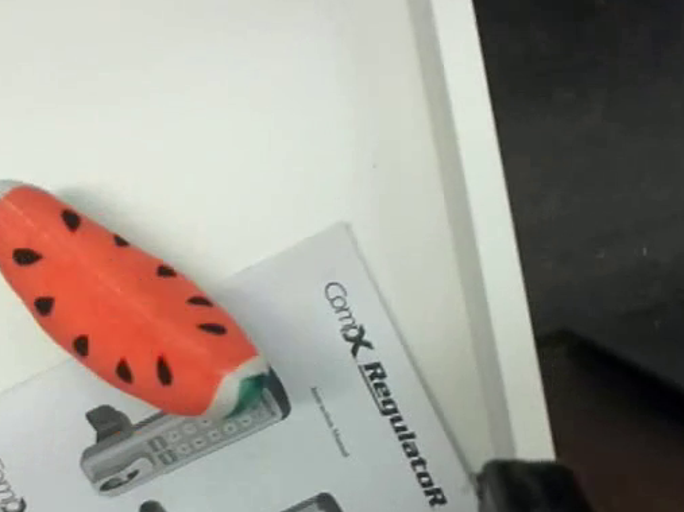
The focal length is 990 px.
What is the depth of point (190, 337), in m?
0.380
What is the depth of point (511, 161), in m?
1.115
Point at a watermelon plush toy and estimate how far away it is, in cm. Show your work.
Location: (123, 309)
Endpoints: (75, 355), (150, 255)
Span in the image = sqrt((150 - 75)^2 + (355 - 255)^2) = 125 px
Physical span ≈ 5.0 cm
Distance from the camera = focal length * physical span / span in the image = 990 * 5.0 / 125 = 39.6 cm
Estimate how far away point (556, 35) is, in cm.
109.1
